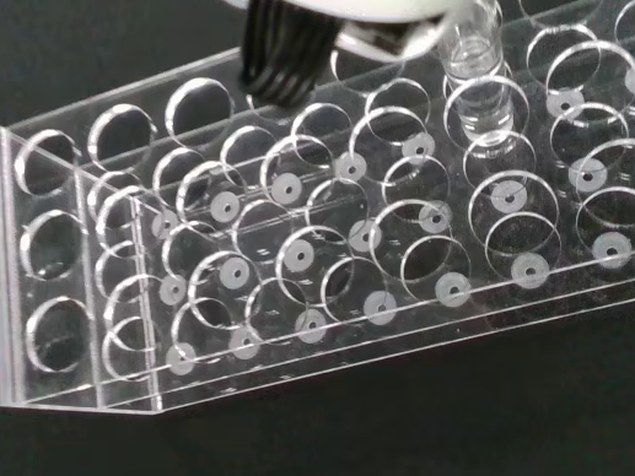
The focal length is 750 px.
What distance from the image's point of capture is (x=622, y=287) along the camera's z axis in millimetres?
224

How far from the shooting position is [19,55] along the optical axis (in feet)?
1.046

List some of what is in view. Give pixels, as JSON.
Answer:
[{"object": "transparent rack", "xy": [337, 261]}, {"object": "clear glass test tube", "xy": [474, 57]}]

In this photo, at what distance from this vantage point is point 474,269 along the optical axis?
0.776ft

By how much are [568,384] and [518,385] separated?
0.55 inches

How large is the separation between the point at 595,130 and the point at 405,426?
0.110 meters

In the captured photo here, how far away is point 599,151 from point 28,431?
218 mm

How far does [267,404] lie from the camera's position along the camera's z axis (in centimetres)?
25.0

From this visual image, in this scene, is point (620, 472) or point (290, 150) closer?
point (620, 472)

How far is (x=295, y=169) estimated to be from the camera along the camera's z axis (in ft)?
0.855

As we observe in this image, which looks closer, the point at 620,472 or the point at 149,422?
the point at 620,472

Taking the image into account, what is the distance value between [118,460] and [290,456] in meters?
0.062

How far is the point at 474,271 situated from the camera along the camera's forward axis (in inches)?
9.31

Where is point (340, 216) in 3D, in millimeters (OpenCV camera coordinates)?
(8, -7, 253)

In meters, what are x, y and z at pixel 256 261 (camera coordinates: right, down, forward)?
(-0.021, 0.008, 0.259)

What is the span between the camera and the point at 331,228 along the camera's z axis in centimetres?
25.3

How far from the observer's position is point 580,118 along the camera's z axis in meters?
0.238
